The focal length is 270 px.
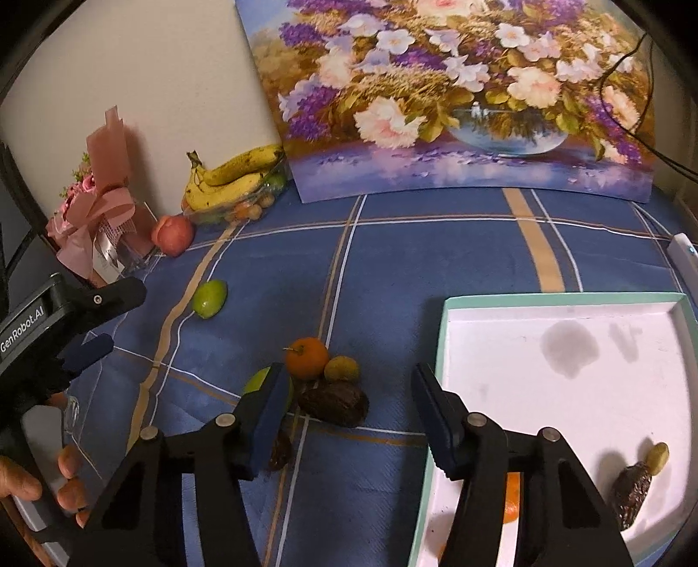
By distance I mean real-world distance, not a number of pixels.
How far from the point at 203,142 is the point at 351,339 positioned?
18.91 inches

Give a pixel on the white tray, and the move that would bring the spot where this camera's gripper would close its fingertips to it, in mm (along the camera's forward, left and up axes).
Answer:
(567, 301), offset (31, -175, 35)

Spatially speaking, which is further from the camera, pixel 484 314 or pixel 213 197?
pixel 213 197

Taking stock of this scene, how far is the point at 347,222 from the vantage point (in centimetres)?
32.4

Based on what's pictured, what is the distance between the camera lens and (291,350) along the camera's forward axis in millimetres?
204

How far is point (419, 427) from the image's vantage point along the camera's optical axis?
0.17 meters

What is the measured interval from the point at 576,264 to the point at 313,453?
11.48 inches

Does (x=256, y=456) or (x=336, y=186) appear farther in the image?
(x=336, y=186)

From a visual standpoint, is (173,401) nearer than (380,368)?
No

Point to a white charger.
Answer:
(685, 257)

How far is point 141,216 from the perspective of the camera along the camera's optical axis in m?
0.42

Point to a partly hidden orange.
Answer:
(511,497)

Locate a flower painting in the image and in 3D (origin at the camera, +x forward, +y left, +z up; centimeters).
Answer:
(463, 96), at (22.7, -13.7, 24.1)

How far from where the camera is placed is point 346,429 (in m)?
0.18

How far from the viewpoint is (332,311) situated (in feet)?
0.81

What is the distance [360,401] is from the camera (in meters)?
0.17

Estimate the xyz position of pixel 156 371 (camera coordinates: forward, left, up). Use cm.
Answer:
(26.8, 24.4, -9.2)

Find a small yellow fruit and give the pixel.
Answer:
(658, 457)

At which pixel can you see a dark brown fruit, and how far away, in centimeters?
(334, 404), 17.1 centimeters

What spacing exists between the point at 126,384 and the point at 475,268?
0.46 metres

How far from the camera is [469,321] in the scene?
7.84 inches

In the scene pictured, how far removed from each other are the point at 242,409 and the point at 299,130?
1.156 ft

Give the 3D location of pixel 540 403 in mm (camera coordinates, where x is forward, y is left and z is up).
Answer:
(145, -139, -75)
